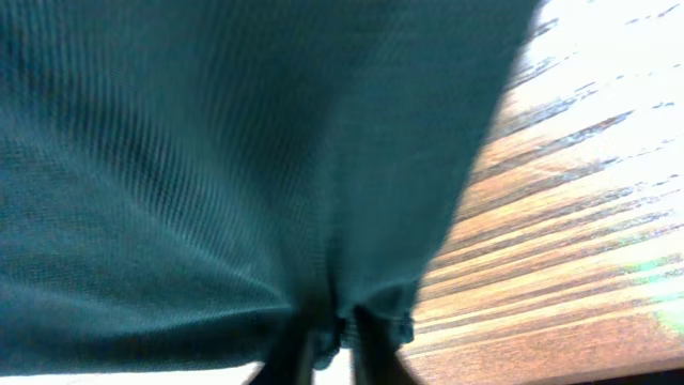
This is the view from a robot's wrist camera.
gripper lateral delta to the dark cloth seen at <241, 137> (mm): left by 19
